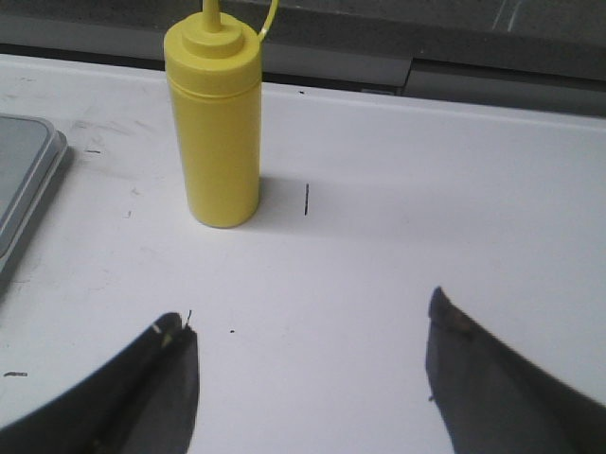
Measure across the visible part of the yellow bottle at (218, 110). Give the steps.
Actual span ≈ 5.7 cm
Opposite edges: (173, 106), (259, 114)
Apparent span = √((259 − 173)² + (114 − 106)²) = 86 px
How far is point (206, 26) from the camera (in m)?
0.280
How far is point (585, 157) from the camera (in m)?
0.503
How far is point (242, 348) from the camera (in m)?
0.343
